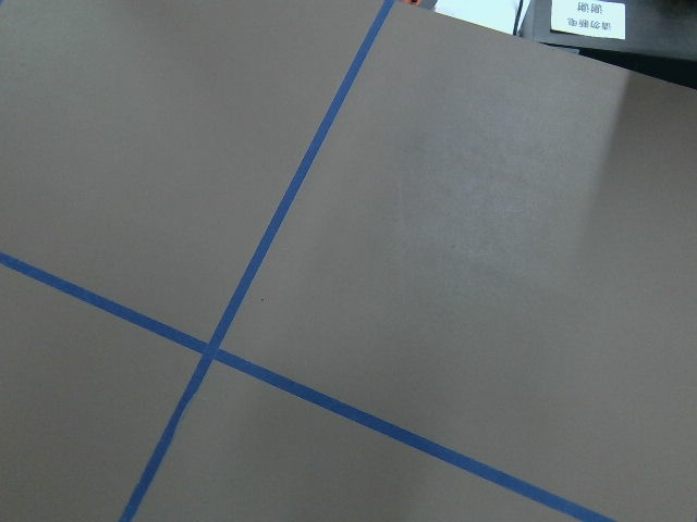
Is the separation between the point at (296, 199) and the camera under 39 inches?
Yes.

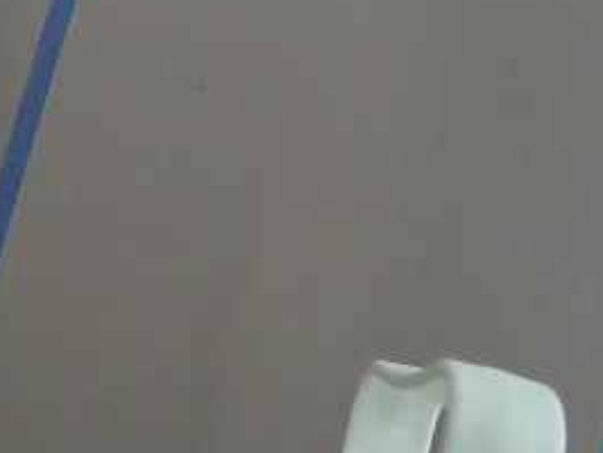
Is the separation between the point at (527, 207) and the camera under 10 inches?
No.

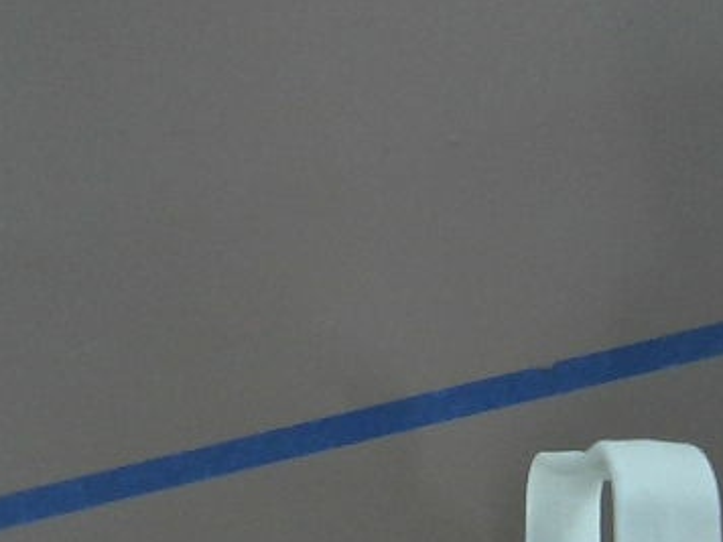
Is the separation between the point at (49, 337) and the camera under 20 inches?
Yes.

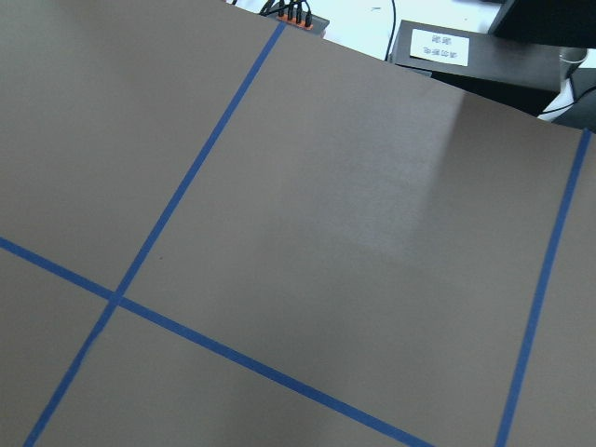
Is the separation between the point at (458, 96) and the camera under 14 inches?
No.

